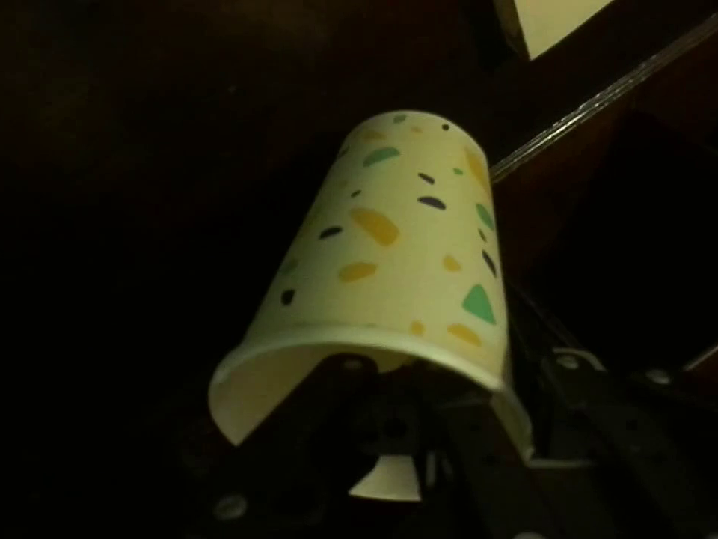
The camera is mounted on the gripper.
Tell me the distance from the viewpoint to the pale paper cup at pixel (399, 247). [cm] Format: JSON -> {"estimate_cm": 14.4}
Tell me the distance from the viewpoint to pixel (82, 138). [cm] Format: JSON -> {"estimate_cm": 19.4}
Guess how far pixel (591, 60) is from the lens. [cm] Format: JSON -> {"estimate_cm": 27.1}
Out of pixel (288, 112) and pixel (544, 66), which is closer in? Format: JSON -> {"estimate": "pixel (288, 112)"}
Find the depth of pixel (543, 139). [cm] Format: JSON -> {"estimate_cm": 29.0}
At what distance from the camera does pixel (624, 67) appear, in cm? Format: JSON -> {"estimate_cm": 28.5}
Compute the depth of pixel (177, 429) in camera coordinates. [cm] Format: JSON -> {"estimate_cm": 30.7}
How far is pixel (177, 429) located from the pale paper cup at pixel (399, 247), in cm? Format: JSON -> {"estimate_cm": 21.7}
